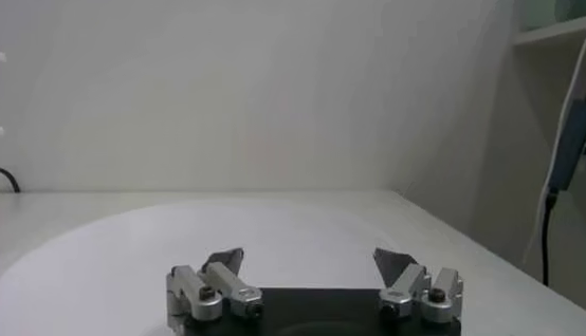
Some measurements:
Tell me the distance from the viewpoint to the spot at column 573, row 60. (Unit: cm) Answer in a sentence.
The distance between the camera and the spot at column 573, row 60 comes out to 61.3 cm.
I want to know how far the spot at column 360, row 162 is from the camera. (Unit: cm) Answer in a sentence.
The depth at the spot at column 360, row 162 is 63.8 cm.
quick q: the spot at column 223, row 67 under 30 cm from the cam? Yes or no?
no
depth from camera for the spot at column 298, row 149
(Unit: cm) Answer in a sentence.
The picture puts the spot at column 298, row 149 at a depth of 61.8 cm.
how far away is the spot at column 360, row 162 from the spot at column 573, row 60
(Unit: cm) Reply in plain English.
Straight-line distance, the spot at column 573, row 60 to the spot at column 360, row 162: 41.8 cm.
